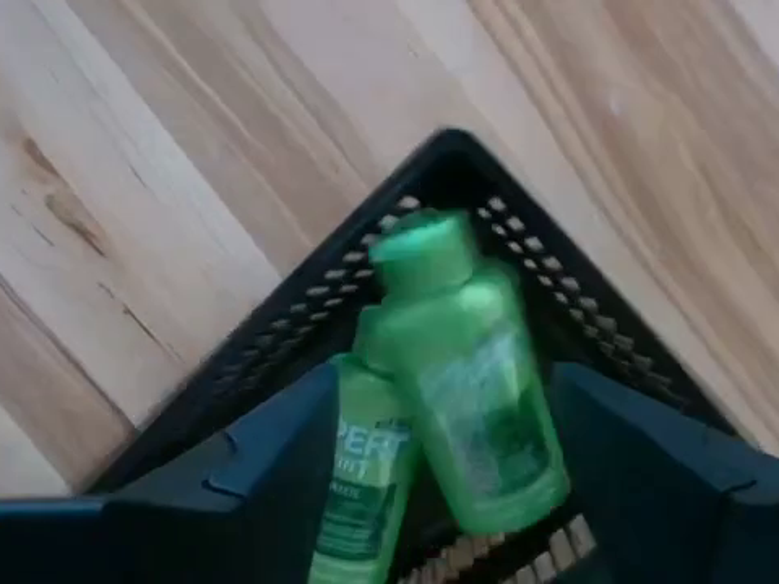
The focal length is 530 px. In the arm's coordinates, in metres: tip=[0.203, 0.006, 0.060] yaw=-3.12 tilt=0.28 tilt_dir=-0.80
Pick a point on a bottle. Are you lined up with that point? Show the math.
Bottle: at (450, 317)
Where the gripper would land: (464, 349)
Error right in the picture ≈ -0.003 m
Error up in the picture ≈ 0.008 m
Picture right, in the arm's axes = (cos(yaw), sin(yaw)) = (cos(-3.12), sin(-3.12)) = (-1.000, -0.022)
Picture up, in the arm's axes = (-sin(yaw), cos(yaw)) = (0.022, -1.000)
Move = error right × picture right + error up × picture up = -0.003 × (-1.000, -0.022) + 0.008 × (0.022, -1.000) = (0.003, -0.008) m
Goal = tip + move = (0.203, 0.006) + (0.003, -0.008) = (0.206, -0.002) m
Length of the move = √(0.003² + (-0.008)²) = 0.009 m
Lined up (within 0.02 m)? 0.009 < 0.02, so yes
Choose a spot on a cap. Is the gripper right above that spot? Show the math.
Cap: at (424, 257)
Where the gripper would land: (464, 349)
Error right in the picture ≈ -0.009 m
Error up in the picture ≈ 0.023 m
Picture right, in the arm's axes = (cos(yaw), sin(yaw)) = (cos(-3.12), sin(-3.12)) = (-1.000, -0.022)
Picture up, in the arm's axes = (-sin(yaw), cos(yaw)) = (0.022, -1.000)
Move = error right × picture right + error up × picture up = -0.009 × (-1.000, -0.022) + 0.023 × (0.022, -1.000) = (0.010, -0.023) m
Goal = tip + move = (0.203, 0.006) + (0.010, -0.023) = (0.213, -0.017) m
Length of the move = √(0.010² + (-0.023)²) = 0.025 m
Lined up (within 0.02 m)? 0.025 ≥ 0.02, so no
